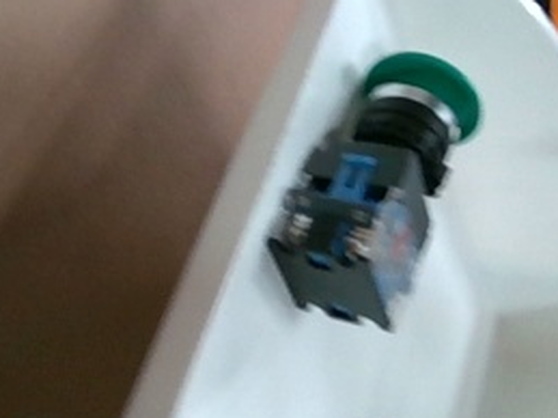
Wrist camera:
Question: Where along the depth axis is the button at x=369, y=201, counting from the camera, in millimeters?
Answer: The button at x=369, y=201 sits about 218 millimeters away.

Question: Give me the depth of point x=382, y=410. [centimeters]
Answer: Somewhere near 32.1 centimeters.

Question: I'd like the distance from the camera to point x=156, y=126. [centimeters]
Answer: 29.1 centimeters or so.

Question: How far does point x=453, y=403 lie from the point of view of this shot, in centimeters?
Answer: Roughly 40.4 centimeters.

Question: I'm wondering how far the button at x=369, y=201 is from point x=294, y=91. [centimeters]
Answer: roughly 3.4 centimeters

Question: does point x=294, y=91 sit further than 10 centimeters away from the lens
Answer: Yep.

